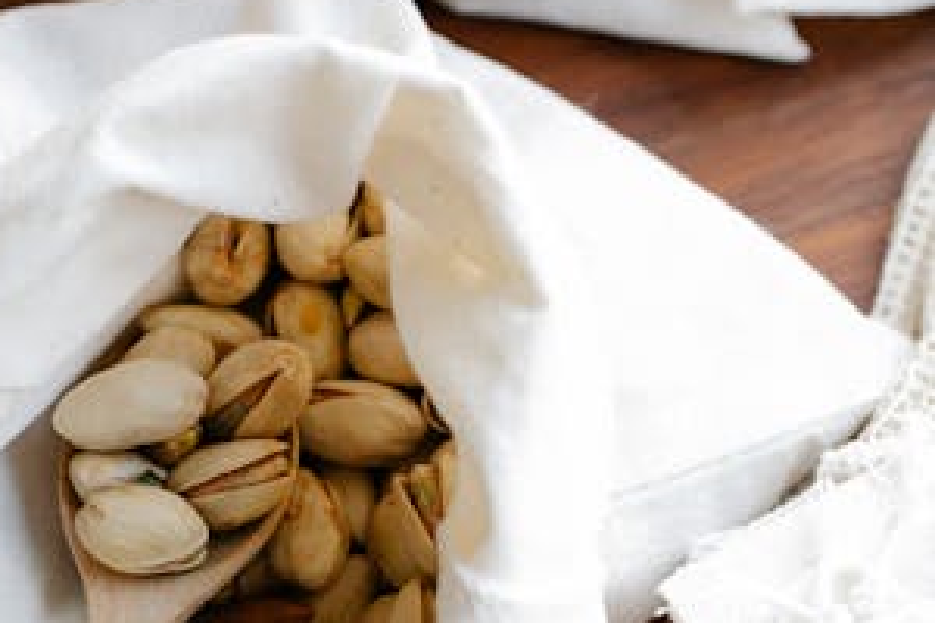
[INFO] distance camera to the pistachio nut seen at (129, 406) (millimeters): 666
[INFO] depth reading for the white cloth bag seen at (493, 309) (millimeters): 637
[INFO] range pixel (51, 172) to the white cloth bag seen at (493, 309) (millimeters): 66
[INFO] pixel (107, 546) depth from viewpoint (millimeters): 663
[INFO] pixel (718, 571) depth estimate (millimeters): 672
